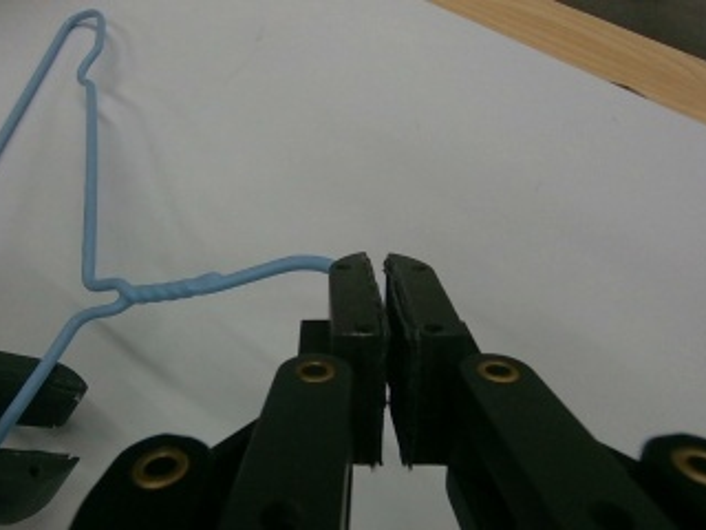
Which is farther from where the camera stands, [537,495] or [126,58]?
[126,58]

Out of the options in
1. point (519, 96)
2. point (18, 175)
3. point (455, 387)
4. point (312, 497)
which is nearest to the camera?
point (312, 497)

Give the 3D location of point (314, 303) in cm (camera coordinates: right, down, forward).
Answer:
(-1.6, 1.6, 19.6)

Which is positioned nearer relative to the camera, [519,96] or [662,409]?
[662,409]

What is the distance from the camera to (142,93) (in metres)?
0.251

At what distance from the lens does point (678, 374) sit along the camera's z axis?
191mm

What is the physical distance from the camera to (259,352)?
18.4 cm

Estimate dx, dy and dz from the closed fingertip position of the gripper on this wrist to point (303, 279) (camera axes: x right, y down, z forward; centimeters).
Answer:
(-2.5, 0.0, 8.9)

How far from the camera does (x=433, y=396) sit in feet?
0.254

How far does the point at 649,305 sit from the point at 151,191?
225mm

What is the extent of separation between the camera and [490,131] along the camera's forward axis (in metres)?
0.253

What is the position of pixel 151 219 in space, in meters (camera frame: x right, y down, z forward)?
(-0.090, -0.020, 0.211)

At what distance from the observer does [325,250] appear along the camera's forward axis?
209 mm

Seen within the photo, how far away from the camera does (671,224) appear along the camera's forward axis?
22.9cm

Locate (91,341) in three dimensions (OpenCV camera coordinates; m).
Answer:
(-0.101, 0.030, 0.181)

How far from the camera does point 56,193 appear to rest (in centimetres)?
21.5

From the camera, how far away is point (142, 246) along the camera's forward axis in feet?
0.669

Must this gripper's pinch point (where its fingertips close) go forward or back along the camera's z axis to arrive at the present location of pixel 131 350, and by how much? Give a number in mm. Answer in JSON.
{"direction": "forward", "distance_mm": 68}

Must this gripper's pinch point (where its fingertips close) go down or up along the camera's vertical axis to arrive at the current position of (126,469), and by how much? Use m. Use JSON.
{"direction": "down", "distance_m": 0.018}

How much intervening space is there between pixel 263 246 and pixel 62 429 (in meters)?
0.101

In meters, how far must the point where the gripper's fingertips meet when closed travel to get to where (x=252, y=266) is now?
0.102

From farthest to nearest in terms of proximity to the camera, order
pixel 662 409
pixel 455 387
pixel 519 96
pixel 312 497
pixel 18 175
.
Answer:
pixel 519 96 → pixel 18 175 → pixel 662 409 → pixel 455 387 → pixel 312 497

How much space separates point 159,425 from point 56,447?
35mm

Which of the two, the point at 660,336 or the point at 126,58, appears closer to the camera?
the point at 660,336

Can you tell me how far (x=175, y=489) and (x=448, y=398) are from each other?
0.043 meters

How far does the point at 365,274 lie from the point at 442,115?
0.185 meters

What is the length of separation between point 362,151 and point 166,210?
9.9cm
